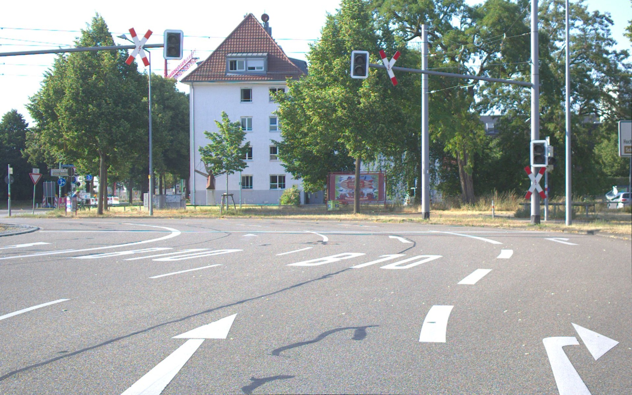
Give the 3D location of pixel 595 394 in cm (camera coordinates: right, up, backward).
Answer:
(208, -147, -832)

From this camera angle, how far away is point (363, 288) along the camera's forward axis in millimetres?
15973

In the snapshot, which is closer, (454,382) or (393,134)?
(454,382)

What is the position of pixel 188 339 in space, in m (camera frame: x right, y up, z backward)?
(-1.20, -1.38, -10.79)

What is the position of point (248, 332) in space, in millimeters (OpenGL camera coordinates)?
(-658, -1389, -11357)

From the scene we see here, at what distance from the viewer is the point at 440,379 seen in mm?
8808

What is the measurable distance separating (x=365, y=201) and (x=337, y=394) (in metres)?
48.8

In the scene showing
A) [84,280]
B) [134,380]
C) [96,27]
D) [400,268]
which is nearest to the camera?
[134,380]

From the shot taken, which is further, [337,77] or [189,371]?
[337,77]

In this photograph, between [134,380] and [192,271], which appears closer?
[134,380]

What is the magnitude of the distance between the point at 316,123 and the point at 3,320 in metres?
46.6

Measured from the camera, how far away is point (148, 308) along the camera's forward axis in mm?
13237

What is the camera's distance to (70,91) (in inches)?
2646

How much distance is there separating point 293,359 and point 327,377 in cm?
98

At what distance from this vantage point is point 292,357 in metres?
9.77

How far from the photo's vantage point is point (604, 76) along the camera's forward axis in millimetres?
68737

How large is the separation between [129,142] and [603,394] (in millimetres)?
59412

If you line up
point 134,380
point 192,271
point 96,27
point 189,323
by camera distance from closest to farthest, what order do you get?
point 134,380
point 189,323
point 192,271
point 96,27

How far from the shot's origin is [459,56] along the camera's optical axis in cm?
5948

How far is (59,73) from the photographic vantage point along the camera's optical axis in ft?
226

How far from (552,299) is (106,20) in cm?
5828

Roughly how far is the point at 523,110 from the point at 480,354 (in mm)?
59521

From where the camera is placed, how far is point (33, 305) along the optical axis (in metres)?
13.5
